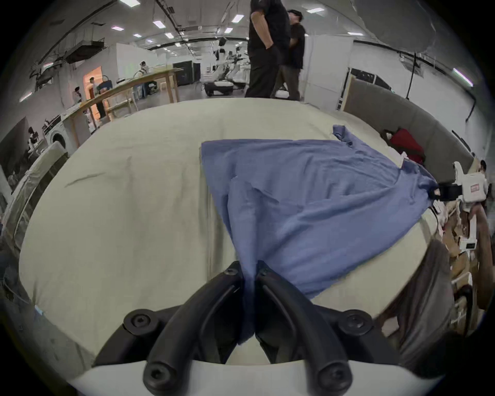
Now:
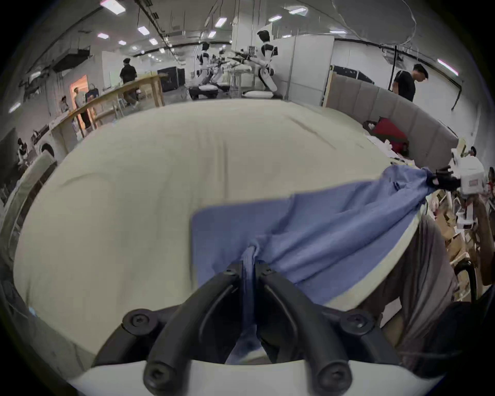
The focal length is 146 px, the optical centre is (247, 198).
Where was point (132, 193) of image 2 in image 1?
[142, 197]
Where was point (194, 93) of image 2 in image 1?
[209, 89]
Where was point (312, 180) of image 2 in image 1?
hidden
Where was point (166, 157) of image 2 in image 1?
[178, 160]
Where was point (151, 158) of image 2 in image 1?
[162, 160]
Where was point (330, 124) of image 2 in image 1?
hidden
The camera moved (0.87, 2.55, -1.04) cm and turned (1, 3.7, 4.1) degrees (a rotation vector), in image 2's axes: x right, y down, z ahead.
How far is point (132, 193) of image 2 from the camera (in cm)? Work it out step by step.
In image 1: (142, 197)
Lens distortion: too large to triangulate
Depth ≈ 21.5 cm
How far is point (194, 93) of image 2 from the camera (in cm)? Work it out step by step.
In image 1: (209, 89)
Lens distortion: too large to triangulate
Depth ≈ 277.6 cm
